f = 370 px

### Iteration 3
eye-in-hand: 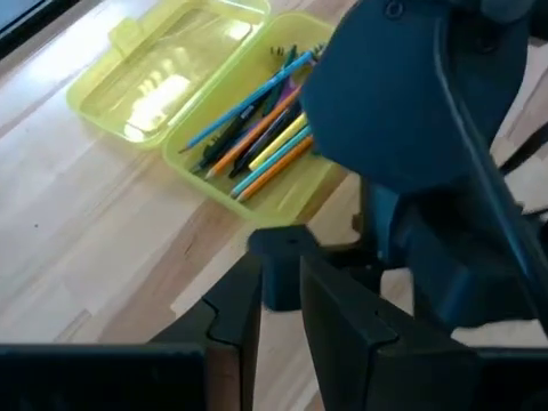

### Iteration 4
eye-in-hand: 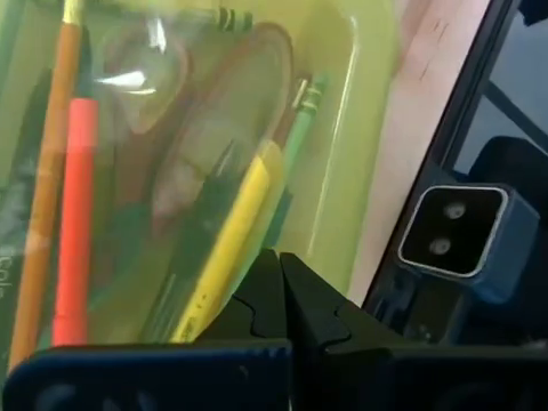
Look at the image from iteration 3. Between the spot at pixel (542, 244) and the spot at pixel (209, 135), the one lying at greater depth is the spot at pixel (209, 135).
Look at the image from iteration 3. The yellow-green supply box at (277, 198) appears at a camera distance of 13.6 inches.
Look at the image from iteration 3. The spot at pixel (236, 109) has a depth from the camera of 14.4 inches.
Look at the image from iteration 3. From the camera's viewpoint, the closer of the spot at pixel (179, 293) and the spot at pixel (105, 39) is the spot at pixel (179, 293).
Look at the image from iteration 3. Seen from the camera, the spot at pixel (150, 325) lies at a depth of 11.8 inches.
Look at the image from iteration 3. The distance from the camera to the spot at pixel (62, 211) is 13.4 inches.
